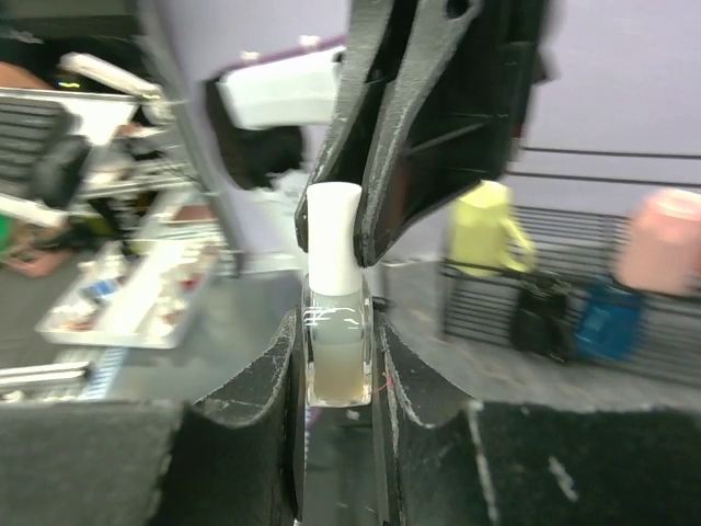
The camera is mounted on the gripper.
1. If this were one lens of a stereo pair, which would show the smaller disparity between left and right images: the pale pink cup or the white cap at (332,202)?
[1] the white cap [2] the pale pink cup
2
2. If a finger tracing straight across the picture must touch the pale pink cup before the white cap at (332,202), does it start from the left or right?
[1] left [2] right
2
3. Suppose a robot drags the pale pink cup a little to the right. Relative to the image, is that toward the centre or away from the centre?
[1] toward the centre [2] away from the centre
2
4. Would the camera flash's light be weaker by the time it reached the pale pink cup than at the white cap at (332,202)?
[1] no [2] yes
2
